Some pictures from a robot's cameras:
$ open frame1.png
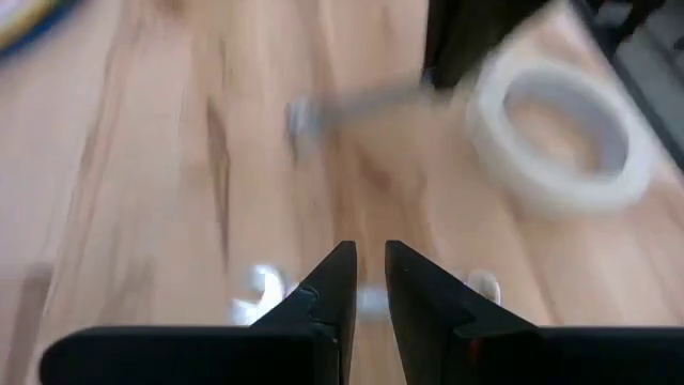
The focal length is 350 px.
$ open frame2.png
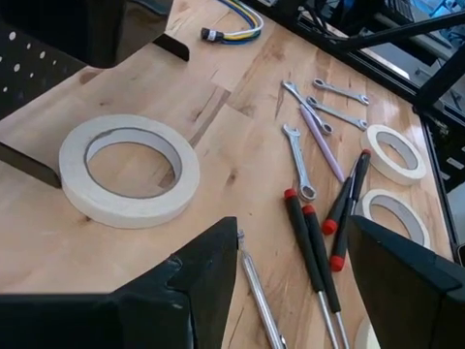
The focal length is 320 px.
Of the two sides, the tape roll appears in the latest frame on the left.
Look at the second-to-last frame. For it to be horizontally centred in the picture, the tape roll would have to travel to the left.
